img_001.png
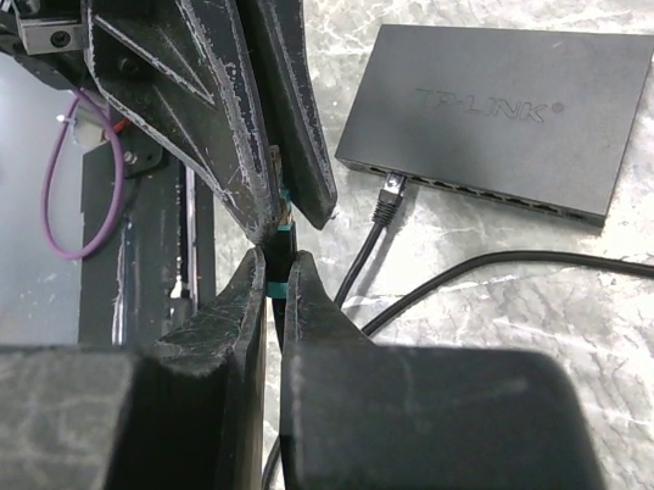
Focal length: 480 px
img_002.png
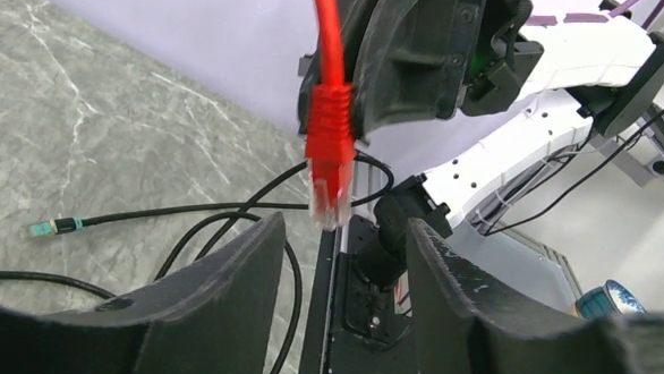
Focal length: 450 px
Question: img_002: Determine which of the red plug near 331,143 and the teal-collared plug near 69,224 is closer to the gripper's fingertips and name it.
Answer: red plug

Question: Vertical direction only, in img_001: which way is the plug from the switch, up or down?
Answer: down

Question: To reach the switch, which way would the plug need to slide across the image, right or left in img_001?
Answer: right

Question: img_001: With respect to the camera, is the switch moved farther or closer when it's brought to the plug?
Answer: closer

